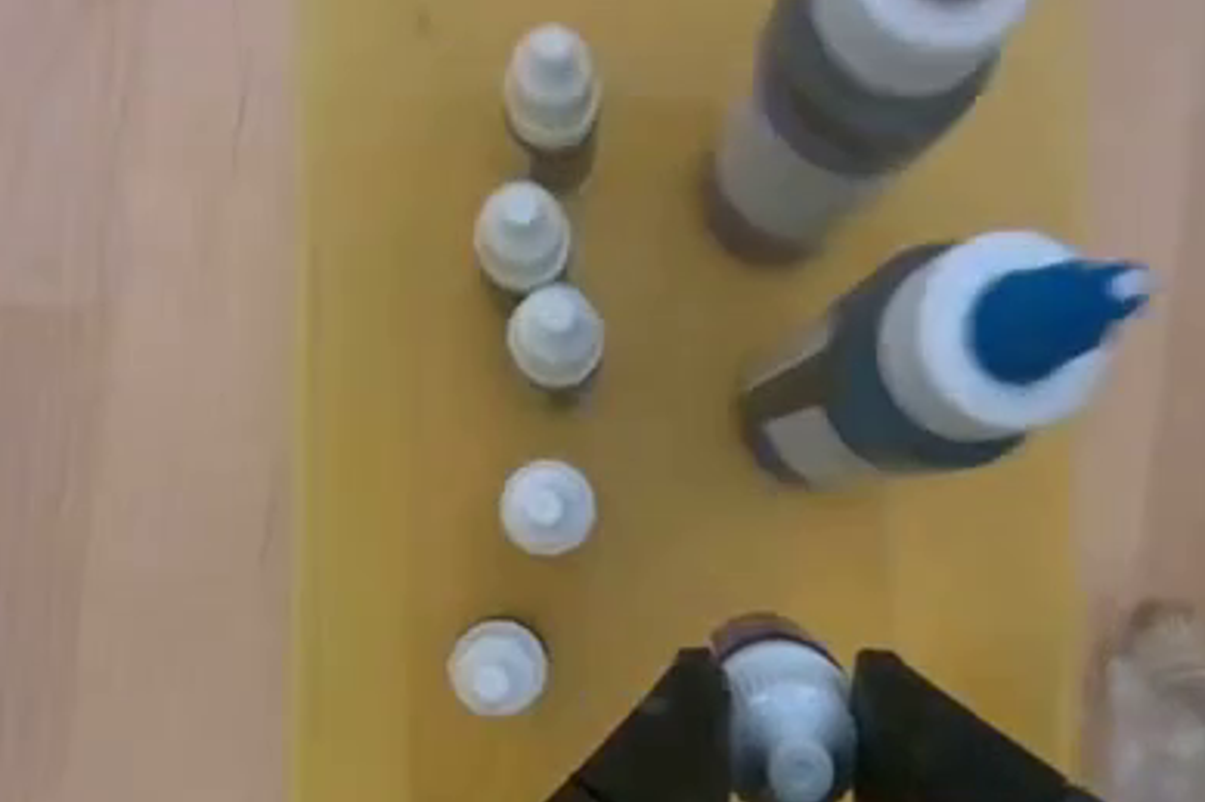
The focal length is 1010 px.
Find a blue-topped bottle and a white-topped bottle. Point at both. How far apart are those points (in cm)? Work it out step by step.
Blue-topped bottle: at (949, 357), depth ≈ 12.5 cm
White-topped bottle: at (543, 496), depth ≈ 18.4 cm
Gap across the image ≈ 6.0 cm
Depth gap = 18.4 - 12.5 = 5.9 cm
Straight-line distance = √(gap across the image² + depth gap²) = √(6.0² + 5.9²) = 8.4 cm
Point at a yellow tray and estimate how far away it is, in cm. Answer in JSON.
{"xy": [915, 565], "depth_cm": 23.9}
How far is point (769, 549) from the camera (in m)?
0.23
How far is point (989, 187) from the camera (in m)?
0.24
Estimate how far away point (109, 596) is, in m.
0.21
